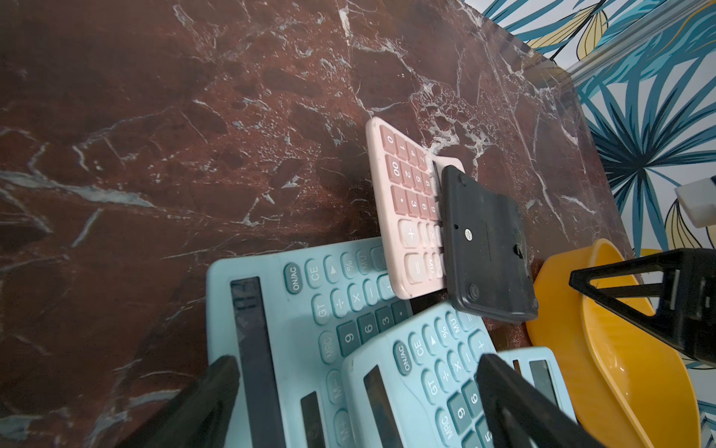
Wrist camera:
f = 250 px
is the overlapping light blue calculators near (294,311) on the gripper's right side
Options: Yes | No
No
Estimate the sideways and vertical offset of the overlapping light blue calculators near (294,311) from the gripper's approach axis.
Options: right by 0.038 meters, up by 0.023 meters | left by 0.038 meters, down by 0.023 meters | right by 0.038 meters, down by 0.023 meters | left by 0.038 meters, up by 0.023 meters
left by 0.038 meters, down by 0.023 meters
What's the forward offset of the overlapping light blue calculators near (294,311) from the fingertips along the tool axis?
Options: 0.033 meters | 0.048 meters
0.048 meters
